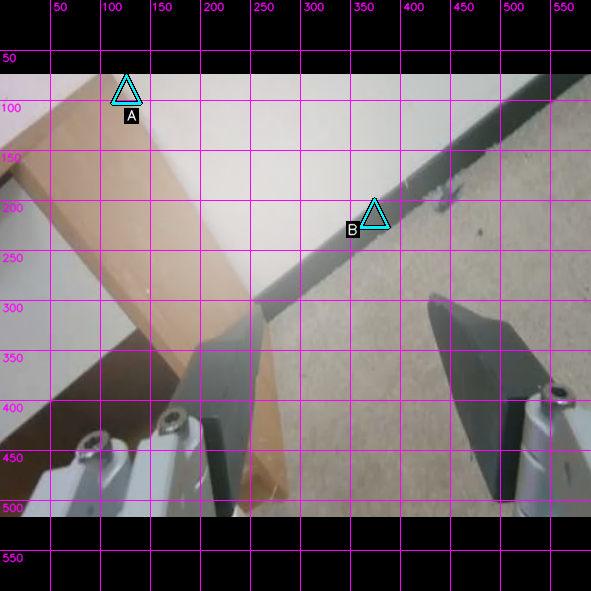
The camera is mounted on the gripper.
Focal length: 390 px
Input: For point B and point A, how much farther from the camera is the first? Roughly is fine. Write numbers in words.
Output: eighteen centimetres
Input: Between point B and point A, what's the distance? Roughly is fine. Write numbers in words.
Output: forty-eight centimetres
